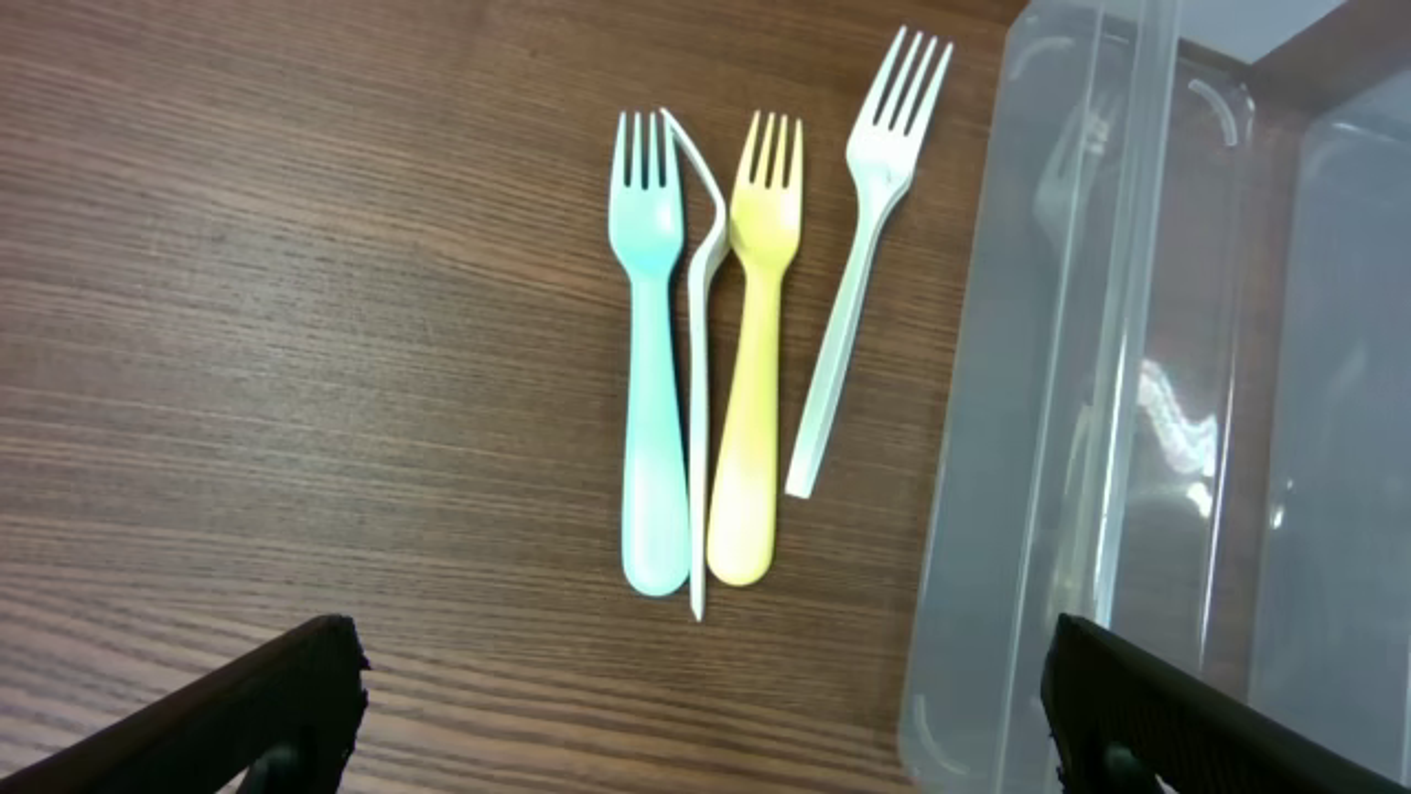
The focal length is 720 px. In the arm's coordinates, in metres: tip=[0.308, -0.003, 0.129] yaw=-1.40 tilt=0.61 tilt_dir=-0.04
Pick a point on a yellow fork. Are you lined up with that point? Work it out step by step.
Yellow fork: pixel (766, 199)
Going straight down, the gripper lands at: (639, 563)
Error right in the picture ~ 0.041 m
Error up in the picture ~ 0.125 m
Picture right, in the arm's axes = (cos(yaw), sin(yaw)) = (cos(-1.40), sin(-1.40)) = (0.170, -0.985)
Picture up, in the arm's axes = (-sin(yaw), cos(yaw)) = (0.985, 0.170)
Move = error right * picture right + error up * picture up = 0.041 * (0.170, -0.985) + 0.125 * (0.985, 0.170) = (0.130, -0.019) m
Goal = tip + move = (0.308, -0.003) + (0.130, -0.019) = (0.438, -0.022) m
Distance to move = sqrt(0.130**2 + (-0.019)**2) = 0.131 m
Lined up (within 0.02 m)? 0.131 >= 0.02, so no
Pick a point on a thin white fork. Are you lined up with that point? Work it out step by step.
Thin white fork: pixel (889, 131)
Going straight down, the gripper lands at: (639, 563)
Error right in the picture ~ 0.088 m
Error up in the picture ~ 0.156 m
Picture right, in the arm's axes = (cos(yaw), sin(yaw)) = (cos(-1.40), sin(-1.40)) = (0.170, -0.985)
Picture up, in the arm's axes = (-sin(yaw), cos(yaw)) = (0.985, 0.170)
Move = error right * picture right + error up * picture up = 0.088 * (0.170, -0.985) + 0.156 * (0.985, 0.170) = (0.169, -0.060) m
Goal = tip + move = (0.308, -0.003) + (0.169, -0.060) = (0.477, -0.063) m
Distance to move = sqrt(0.169**2 + (-0.060)**2) = 0.179 m
Lined up (within 0.02 m)? 0.179 >= 0.02, so no
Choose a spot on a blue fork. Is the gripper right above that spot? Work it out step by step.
Blue fork: pixel (644, 197)
Going straight down, the gripper lands at: (639, 563)
Error right in the picture ~ -0.001 m
Error up in the picture ~ 0.121 m
Picture right, in the arm's axes = (cos(yaw), sin(yaw)) = (cos(-1.40), sin(-1.40)) = (0.170, -0.985)
Picture up, in the arm's axes = (-sin(yaw), cos(yaw)) = (0.985, 0.170)
Move = error right * picture right + error up * picture up = -0.001 * (0.170, -0.985) + 0.121 * (0.985, 0.170) = (0.119, 0.022) m
Goal = tip + move = (0.308, -0.003) + (0.119, 0.022) = (0.427, 0.019) m
Distance to move = sqrt(0.119**2 + 0.022**2) = 0.121 m
Lined up (within 0.02 m)? 0.121 >= 0.02, so no
